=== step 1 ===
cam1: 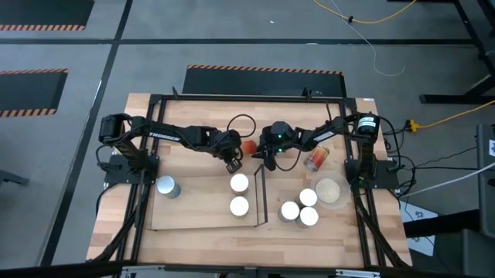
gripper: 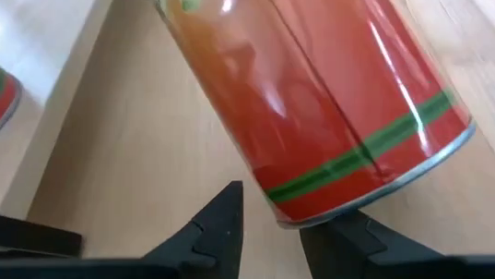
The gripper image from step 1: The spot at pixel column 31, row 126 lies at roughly 13.2cm from the camera.
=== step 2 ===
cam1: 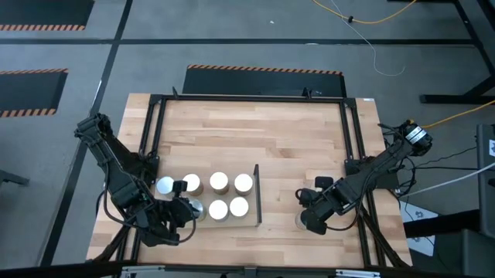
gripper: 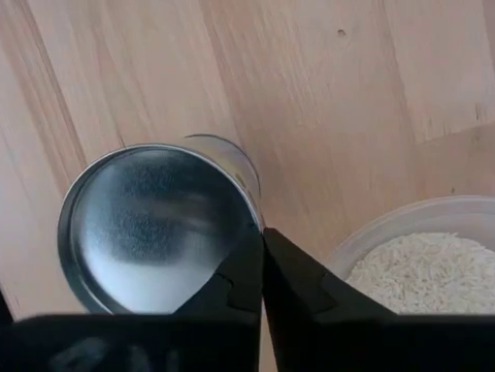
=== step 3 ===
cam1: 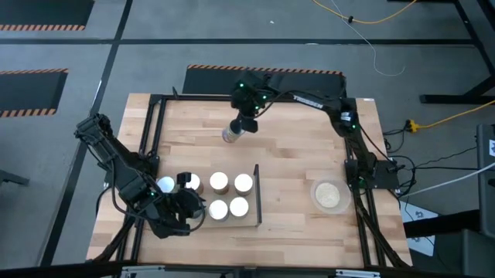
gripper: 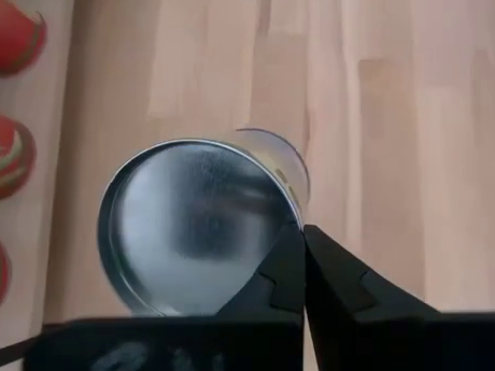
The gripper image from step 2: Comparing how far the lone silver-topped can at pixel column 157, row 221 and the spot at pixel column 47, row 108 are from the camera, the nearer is the lone silver-topped can at pixel column 157, row 221.
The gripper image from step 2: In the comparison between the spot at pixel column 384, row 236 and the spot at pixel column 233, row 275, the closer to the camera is the spot at pixel column 233, row 275.
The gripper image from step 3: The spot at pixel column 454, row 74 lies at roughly 28.3cm from the camera.
